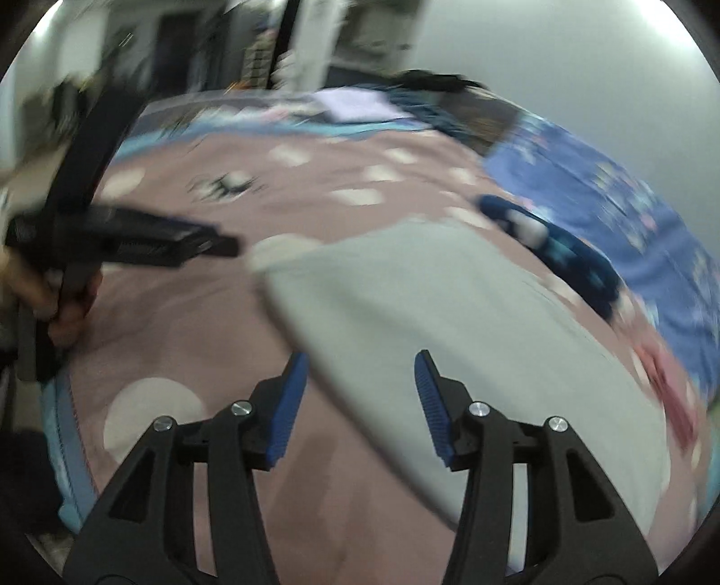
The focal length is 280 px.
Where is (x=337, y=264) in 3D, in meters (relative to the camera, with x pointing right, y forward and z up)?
(-0.019, 0.225, 0.017)

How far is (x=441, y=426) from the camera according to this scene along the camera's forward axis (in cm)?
7.7

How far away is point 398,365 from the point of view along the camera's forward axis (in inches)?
6.91

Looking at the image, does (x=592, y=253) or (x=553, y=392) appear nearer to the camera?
(x=553, y=392)

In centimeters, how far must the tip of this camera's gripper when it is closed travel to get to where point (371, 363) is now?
4.5

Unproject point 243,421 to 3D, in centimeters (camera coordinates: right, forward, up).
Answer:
(-3.4, 6.8, -4.0)

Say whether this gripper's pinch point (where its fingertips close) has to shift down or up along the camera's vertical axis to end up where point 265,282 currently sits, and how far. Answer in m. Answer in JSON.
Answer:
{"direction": "up", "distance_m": 0.038}

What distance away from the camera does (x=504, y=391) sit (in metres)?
0.18

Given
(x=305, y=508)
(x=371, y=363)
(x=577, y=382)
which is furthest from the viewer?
(x=577, y=382)

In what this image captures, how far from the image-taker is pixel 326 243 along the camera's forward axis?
0.26 meters

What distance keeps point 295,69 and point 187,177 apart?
303.9cm

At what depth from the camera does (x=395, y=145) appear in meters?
0.67

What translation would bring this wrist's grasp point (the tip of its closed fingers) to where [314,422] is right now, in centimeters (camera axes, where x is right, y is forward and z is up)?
(-2.7, 1.2, -4.0)

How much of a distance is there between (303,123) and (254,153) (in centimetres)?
26.5

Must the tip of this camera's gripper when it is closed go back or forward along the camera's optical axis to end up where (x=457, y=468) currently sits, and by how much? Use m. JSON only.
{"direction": "back", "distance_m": 0.065}

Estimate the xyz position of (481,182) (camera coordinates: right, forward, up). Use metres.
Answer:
(0.354, 0.715, 0.301)

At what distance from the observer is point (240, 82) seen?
9.906ft

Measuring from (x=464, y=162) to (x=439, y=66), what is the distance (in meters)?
1.15

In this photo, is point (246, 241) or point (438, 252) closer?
point (246, 241)

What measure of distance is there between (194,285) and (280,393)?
0.505 ft

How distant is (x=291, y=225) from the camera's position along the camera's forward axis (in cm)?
28.1

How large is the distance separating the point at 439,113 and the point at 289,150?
921 millimetres

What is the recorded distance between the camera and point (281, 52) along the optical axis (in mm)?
2661

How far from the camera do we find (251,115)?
0.49 meters

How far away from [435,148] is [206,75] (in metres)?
4.43

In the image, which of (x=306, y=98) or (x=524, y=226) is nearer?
(x=524, y=226)

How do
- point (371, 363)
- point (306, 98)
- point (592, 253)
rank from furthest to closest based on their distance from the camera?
point (306, 98), point (592, 253), point (371, 363)
